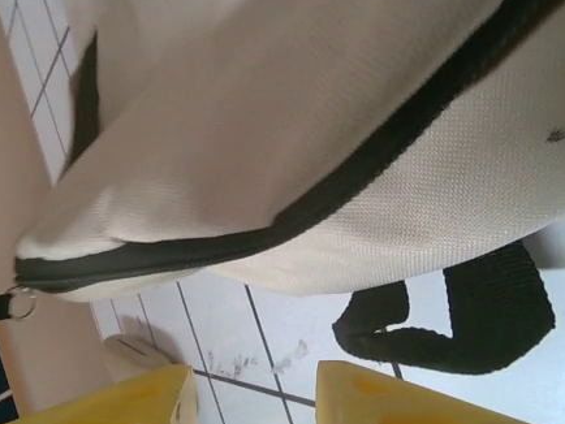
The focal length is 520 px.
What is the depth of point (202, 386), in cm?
39.3
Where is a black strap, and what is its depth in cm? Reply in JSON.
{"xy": [497, 298], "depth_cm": 13.7}
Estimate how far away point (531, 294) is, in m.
0.133
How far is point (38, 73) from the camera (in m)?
0.556
